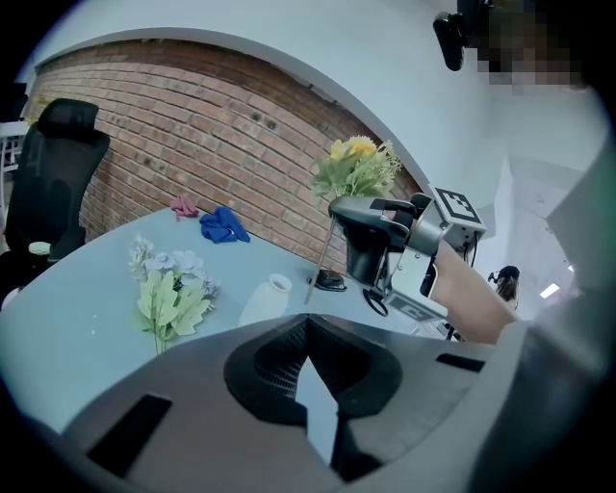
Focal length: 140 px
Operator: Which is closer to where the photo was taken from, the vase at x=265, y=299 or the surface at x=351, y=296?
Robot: It looks like the vase at x=265, y=299 is nearer.
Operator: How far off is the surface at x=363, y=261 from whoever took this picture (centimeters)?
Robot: 18 centimeters or so.
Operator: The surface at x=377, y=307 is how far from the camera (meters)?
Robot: It's roughly 0.66 meters from the lens.
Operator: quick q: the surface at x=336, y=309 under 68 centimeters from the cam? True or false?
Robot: True.
